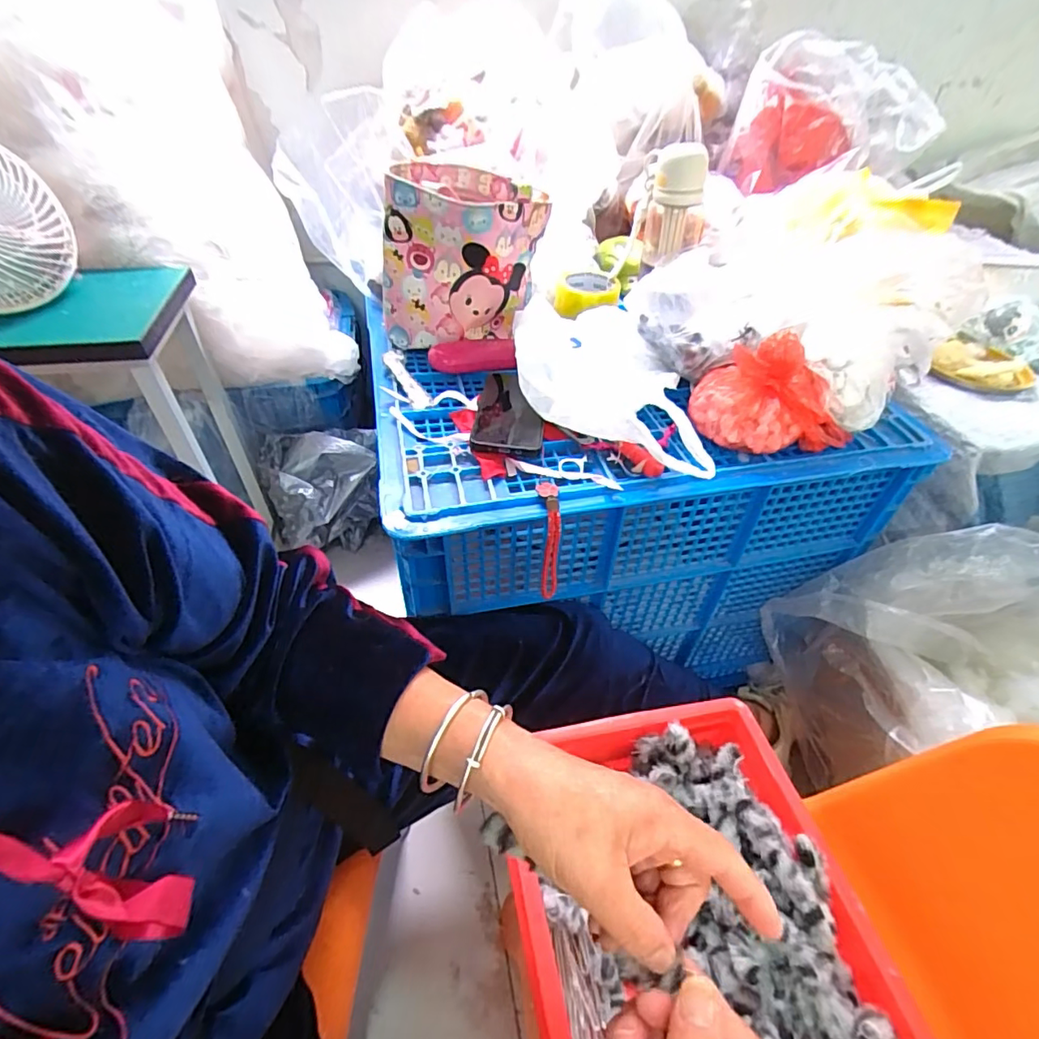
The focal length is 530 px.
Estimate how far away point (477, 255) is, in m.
0.647
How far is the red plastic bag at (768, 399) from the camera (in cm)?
58.4
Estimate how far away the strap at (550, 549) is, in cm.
56.9
